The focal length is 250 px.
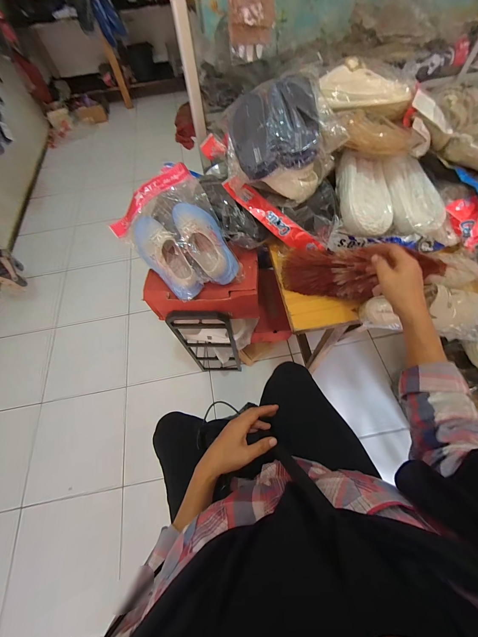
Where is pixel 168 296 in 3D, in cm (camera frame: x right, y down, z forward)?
(-18.8, -5.8, 65.8)

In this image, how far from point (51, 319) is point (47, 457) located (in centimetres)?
74.8

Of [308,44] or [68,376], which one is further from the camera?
[68,376]

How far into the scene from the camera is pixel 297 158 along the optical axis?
492mm

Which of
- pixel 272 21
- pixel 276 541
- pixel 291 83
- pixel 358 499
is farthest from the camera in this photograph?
pixel 272 21

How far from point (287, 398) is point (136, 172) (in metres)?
2.208

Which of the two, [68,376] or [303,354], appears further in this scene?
[68,376]

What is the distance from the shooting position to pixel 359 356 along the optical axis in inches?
46.21

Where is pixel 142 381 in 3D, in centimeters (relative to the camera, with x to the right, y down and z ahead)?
(-51.1, 33.1, 130.2)

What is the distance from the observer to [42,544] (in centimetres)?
105.5

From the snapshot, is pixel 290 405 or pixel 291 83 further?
pixel 290 405

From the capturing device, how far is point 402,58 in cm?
64.7

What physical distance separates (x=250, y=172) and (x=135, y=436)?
118.5cm

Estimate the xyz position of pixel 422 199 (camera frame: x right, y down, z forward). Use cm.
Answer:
(40.7, -26.4, 54.6)

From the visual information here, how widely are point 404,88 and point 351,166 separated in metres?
0.157

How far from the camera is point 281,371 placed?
689 millimetres

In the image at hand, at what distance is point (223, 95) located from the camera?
2.089ft

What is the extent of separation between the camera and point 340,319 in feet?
1.858

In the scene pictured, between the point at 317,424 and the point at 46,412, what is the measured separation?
51.63 inches

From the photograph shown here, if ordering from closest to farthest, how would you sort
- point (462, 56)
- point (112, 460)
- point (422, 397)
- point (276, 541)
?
point (276, 541) < point (422, 397) < point (462, 56) < point (112, 460)

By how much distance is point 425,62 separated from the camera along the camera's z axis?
64.8cm

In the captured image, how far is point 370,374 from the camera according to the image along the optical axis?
1.141m

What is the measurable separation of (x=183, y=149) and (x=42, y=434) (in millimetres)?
2289
